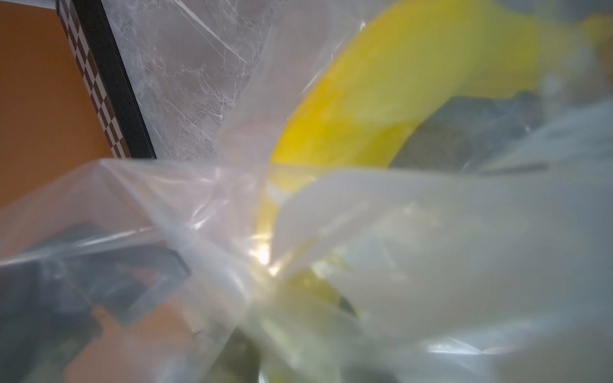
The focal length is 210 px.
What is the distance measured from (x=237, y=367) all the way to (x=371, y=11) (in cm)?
16.5

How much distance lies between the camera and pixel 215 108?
248 millimetres

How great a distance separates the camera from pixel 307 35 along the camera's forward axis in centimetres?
15.2

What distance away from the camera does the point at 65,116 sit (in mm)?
494

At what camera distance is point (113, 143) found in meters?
0.459

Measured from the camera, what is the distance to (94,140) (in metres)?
0.525

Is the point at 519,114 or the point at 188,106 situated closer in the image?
the point at 519,114

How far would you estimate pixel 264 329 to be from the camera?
216 millimetres

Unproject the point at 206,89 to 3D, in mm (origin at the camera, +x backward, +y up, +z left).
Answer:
(-248, 105, 109)

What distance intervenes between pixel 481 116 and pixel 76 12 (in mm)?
577

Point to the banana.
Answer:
(381, 99)

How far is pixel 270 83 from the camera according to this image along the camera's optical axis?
0.608 ft

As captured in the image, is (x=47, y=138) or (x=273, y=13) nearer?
(x=273, y=13)

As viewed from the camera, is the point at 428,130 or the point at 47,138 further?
the point at 47,138

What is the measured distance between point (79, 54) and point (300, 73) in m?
0.531

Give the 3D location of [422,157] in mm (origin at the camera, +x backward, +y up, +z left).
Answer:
(-126, 16, -72)

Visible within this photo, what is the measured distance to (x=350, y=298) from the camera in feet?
0.576

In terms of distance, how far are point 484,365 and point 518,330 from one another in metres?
0.032
